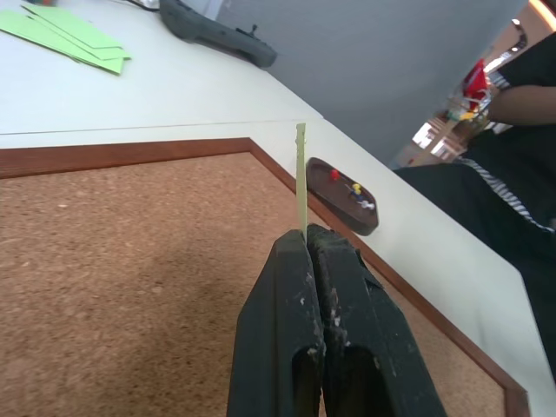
(1) Point (313, 207) or point (113, 389): which one is nearer the camera?
Solution: Point (113, 389), I think.
(2) Estimate the camera's range to point (21, 162).
Solution: Depth: 6.4 in.
(3) Where along the depth axis is point (361, 201), counting from the camera?
Solution: I'd say 14.3 in.
(4) What's the distance from my viewpoint to point (182, 387)?
Solution: It's 4.8 in away.
(5) Estimate the camera's range to point (217, 192).
Solution: Looks like 9.2 in.
